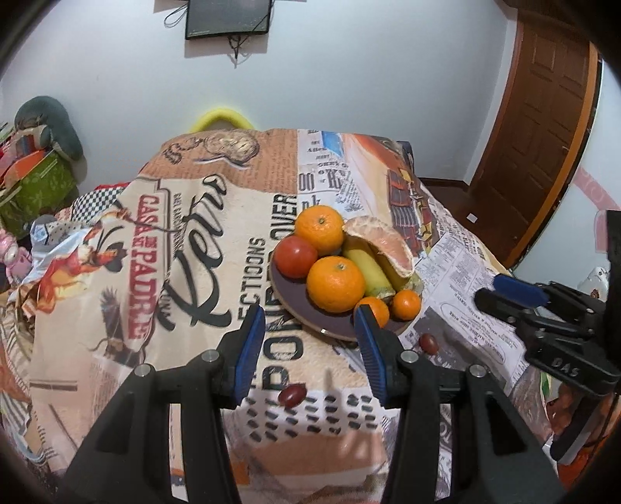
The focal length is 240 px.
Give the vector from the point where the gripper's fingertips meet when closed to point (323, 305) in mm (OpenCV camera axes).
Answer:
(13, 22, 109)

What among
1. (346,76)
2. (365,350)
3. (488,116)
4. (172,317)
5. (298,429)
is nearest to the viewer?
(365,350)

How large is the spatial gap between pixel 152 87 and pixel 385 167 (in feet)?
3.891

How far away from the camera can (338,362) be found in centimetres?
22.2

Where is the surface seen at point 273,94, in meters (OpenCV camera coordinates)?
(-0.196, -0.816, 1.047)

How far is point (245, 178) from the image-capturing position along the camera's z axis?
0.427 metres

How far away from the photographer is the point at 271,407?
178 millimetres

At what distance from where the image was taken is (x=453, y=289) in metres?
0.306

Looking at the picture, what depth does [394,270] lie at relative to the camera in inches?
10.54

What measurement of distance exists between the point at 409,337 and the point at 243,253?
0.775 feet

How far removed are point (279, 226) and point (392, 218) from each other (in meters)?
0.204

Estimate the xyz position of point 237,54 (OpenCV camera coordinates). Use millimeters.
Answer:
(-357, -955, 830)

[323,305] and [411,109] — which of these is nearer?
[323,305]

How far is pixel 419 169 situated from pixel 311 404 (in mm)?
1928

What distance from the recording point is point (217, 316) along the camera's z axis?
23.9 centimetres

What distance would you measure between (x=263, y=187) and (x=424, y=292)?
1.070 ft

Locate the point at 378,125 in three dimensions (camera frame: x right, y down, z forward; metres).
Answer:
(0.435, -0.803, 1.342)

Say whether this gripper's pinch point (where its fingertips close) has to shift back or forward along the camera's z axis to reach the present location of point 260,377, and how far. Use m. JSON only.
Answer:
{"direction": "forward", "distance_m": 0.072}

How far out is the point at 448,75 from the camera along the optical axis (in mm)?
1128

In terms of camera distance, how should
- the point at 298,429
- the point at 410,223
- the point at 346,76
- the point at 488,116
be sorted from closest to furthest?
the point at 298,429 < the point at 410,223 < the point at 346,76 < the point at 488,116

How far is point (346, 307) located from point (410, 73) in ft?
5.139

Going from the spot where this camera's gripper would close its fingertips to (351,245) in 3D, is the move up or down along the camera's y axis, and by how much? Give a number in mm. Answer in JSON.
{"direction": "up", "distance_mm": 40}

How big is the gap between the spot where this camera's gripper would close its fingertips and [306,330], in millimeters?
122

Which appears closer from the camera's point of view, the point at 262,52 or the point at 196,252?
the point at 196,252

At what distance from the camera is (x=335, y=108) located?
1.200 m

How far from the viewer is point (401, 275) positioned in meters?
0.250
